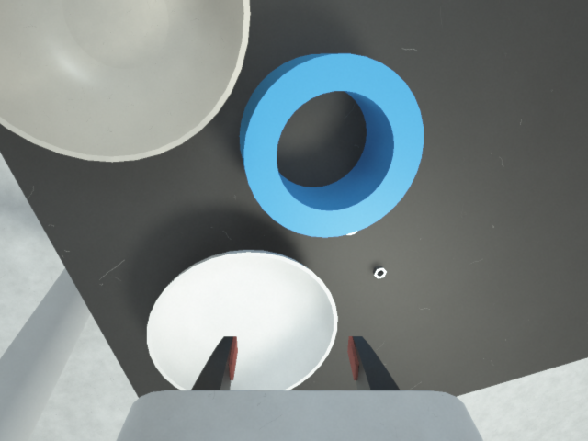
tool-frame move to the bowl at (92, 67) = Left by 123 millimeters / up by 111 millimeters / forward by 118 millimeters.
move to the roll of tape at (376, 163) in tool frame = Right by 61 millimeters / up by 49 millimeters / forward by 126 millimeters.
wrist cam up-down from the gripper's centerline to point (181, 28) = Up by 134 millimeters.
the nut depth = 331 millimeters.
closest to end effector among point (446, 358) and the bowl at (247, 308) = The bowl at (247, 308).
the nut horizontal offset from tool tip = Right by 85 millimeters.
